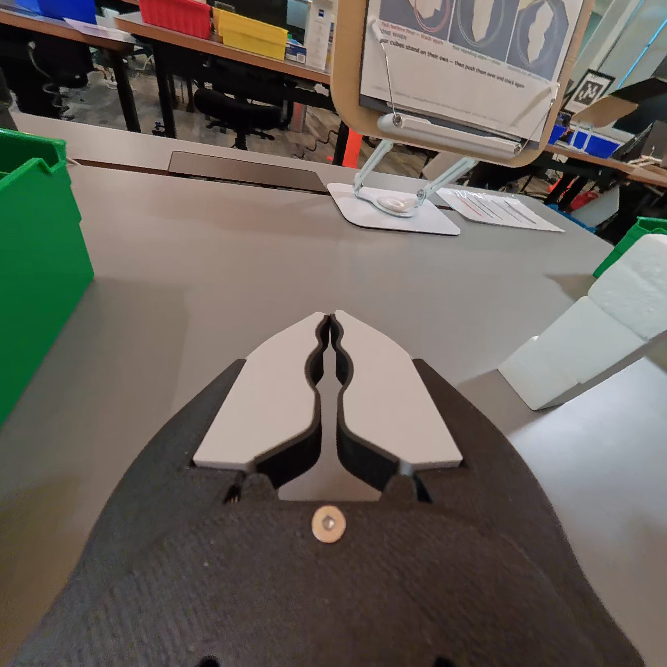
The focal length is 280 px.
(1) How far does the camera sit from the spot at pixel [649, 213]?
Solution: Roughly 249.9 cm.
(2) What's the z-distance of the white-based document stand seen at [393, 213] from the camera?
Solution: Roughly 48.9 cm.
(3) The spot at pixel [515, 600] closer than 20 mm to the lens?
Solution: No.
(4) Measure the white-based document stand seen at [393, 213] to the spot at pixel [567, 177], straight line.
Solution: Roughly 316.1 cm.
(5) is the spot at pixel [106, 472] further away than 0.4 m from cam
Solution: No.
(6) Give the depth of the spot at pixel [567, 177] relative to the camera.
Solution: Roughly 257.0 cm.
